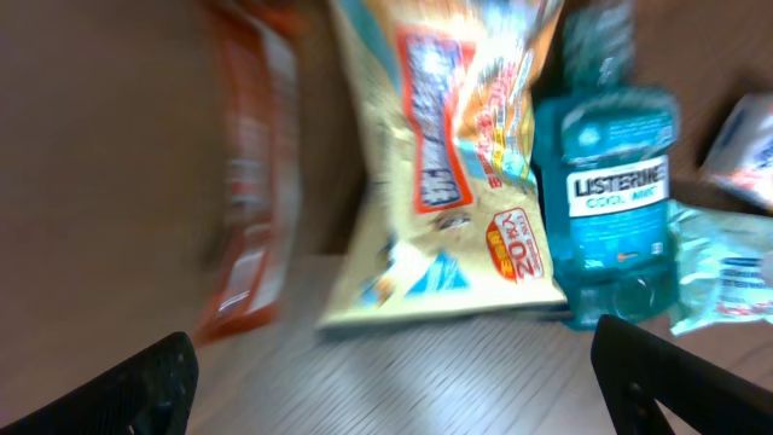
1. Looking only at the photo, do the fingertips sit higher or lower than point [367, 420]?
higher
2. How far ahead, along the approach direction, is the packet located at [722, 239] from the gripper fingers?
approximately 12.6 cm
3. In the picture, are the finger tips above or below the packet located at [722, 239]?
below
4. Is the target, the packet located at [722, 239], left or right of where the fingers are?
right
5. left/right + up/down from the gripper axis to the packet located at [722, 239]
right 19.4 cm, down 3.4 cm
